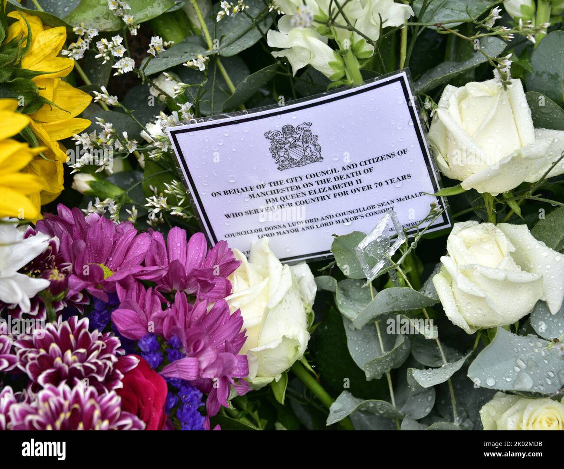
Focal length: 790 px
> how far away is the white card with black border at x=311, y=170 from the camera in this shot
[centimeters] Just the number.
38.5
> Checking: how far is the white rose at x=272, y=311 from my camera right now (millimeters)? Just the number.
359
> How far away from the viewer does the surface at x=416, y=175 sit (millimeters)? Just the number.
384
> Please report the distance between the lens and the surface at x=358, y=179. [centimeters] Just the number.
38.7
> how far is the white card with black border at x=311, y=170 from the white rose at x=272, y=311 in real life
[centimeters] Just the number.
7.4
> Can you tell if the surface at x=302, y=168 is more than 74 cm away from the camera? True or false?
False.
